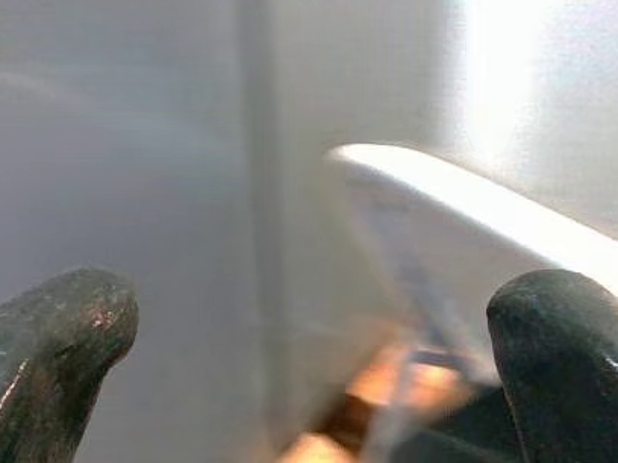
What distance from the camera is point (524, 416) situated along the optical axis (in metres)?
0.091

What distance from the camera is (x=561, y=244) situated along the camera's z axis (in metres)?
0.280

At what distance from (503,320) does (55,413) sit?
6.7 cm

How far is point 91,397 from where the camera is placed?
81mm

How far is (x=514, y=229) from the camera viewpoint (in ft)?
0.966

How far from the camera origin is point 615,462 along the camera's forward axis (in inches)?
2.77

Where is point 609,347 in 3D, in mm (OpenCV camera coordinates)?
(36, 14, 76)

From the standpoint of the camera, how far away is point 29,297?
7.8 cm

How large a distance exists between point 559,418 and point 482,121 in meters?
0.869

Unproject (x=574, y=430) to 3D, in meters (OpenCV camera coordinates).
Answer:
(0.033, 0.025, 0.078)

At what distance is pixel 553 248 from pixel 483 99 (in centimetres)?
65.5

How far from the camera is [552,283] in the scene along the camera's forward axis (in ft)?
0.303

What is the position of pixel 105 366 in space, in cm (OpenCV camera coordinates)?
(-2.9, 1.9, 8.3)

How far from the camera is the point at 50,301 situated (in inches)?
3.03

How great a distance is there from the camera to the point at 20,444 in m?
0.062
